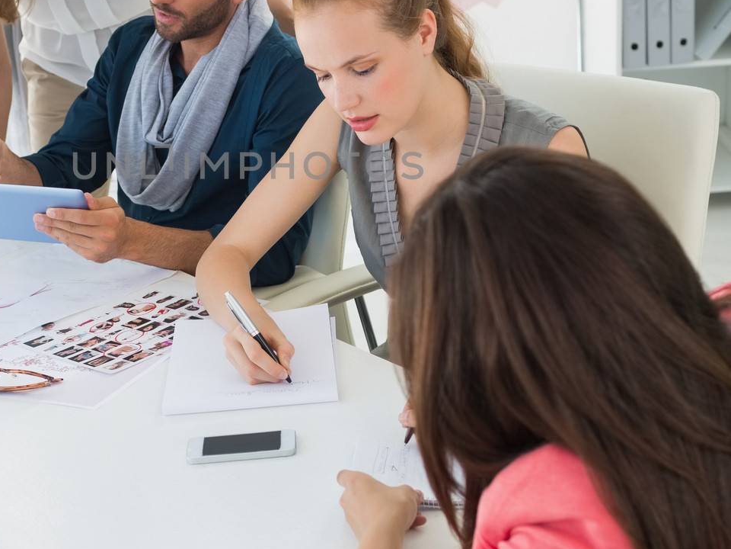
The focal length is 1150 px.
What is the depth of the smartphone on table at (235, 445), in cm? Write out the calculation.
Opposite edges: (186, 452), (296, 443)
True size ≈ 11.6 cm
Apparent size = sqrt((296 - 186)^2 + (452 - 443)^2) = 110 px
Distance from the camera = focal length * true size / apparent size = 1150 * 11.6 / 110 = 121.3 cm
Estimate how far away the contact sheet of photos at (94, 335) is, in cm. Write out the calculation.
Opposite edges: (3, 360), (197, 298)
True size ≈ 27.2 cm
Apparent size = sqrt((197 - 3)^2 + (360 - 298)^2) = 204 px
Distance from the camera = focal length * true size / apparent size = 1150 * 27.2 / 204 = 153.3 cm
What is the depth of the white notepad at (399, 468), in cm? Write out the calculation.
Opposite edges: (360, 446), (461, 502)
True size ≈ 11.8 cm
Apparent size = sqrt((461 - 360)^2 + (502 - 446)^2) = 115 px
Distance from the camera = focal length * true size / apparent size = 1150 * 11.8 / 115 = 118.0 cm
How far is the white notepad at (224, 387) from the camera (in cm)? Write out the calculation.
Opposite edges: (167, 372), (336, 357)
True size ≈ 20.3 cm
Apparent size = sqrt((336 - 167)^2 + (372 - 357)^2) = 170 px
Distance from the camera = focal length * true size / apparent size = 1150 * 20.3 / 170 = 137.3 cm
